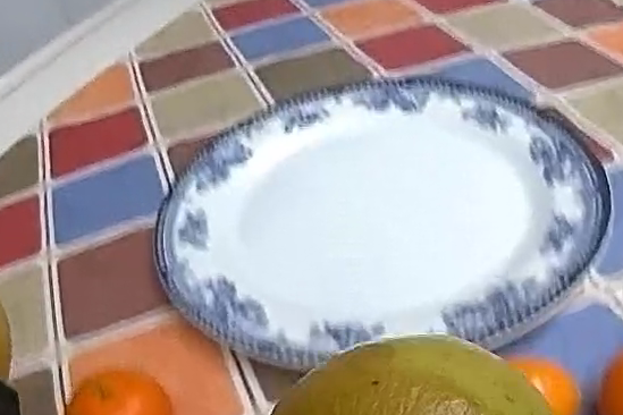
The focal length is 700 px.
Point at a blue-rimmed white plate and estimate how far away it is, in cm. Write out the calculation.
Position in the image: (358, 213)
Opposite edges: (156, 248), (608, 191)
Apparent size = sqrt((608 - 156)^2 + (248 - 191)^2) = 456 px
Real size ≈ 21.2 cm
Depth = focal length * real size / apparent size = 700 * 21.2 / 456 = 32.5 cm
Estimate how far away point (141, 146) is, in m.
0.404
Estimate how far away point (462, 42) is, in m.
0.481
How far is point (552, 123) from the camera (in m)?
0.365
